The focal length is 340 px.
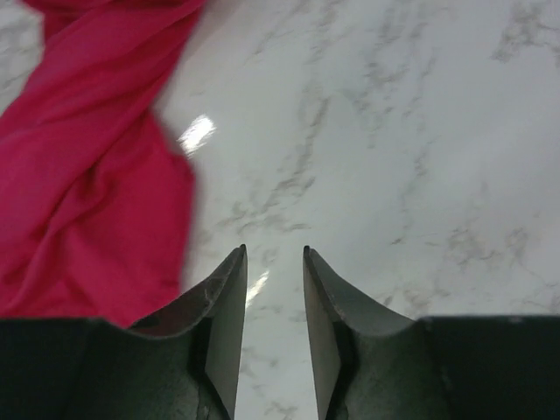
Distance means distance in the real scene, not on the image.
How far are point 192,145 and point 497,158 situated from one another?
264 millimetres

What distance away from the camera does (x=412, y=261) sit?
30.0 centimetres

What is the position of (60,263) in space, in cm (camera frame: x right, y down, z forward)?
(-19.2, 4.7, 29.9)

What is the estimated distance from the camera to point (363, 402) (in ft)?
0.206

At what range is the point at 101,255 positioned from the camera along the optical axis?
293 millimetres

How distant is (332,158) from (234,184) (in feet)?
0.294

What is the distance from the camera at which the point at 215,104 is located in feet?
0.991

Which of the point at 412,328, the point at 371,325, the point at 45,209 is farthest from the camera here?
the point at 45,209

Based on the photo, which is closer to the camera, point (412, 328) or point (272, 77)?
point (412, 328)

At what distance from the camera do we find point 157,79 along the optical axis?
0.291 metres

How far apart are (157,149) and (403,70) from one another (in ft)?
0.719

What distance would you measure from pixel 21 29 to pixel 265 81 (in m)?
0.231

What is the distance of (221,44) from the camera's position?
0.297 metres

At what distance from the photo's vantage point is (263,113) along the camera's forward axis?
299 millimetres

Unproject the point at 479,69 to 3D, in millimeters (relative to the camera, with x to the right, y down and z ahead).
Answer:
(167, -118, 282)

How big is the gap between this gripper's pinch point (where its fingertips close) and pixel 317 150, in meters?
0.170

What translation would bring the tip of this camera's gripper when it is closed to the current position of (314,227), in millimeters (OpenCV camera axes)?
(34, -5, 156)

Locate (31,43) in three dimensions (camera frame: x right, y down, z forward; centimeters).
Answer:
(-22.7, -15.4, 31.1)

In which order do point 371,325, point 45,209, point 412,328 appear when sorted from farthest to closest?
point 45,209 → point 371,325 → point 412,328

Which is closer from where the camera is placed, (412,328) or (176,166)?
(412,328)

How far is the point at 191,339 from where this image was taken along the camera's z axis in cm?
6.5

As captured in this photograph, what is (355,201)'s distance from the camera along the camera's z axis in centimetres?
30.0

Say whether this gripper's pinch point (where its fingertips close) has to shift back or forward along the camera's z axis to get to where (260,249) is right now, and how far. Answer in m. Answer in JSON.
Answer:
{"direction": "forward", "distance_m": 0.162}

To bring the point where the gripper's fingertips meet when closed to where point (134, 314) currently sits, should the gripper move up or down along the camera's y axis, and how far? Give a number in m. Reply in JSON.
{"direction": "down", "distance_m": 0.072}

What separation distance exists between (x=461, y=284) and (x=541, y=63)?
0.195 metres

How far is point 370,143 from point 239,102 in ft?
0.392

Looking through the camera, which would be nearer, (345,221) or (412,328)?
(412,328)
